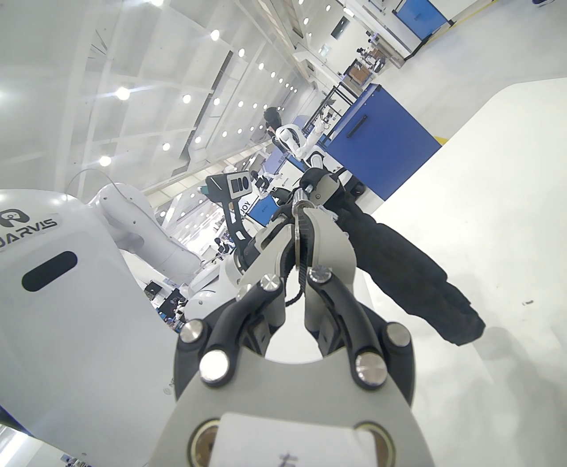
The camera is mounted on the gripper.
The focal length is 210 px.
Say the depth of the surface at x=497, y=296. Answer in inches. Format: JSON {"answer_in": 10.4}
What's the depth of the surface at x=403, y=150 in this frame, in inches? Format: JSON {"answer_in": 43.4}
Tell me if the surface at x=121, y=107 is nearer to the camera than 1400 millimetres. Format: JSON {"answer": false}
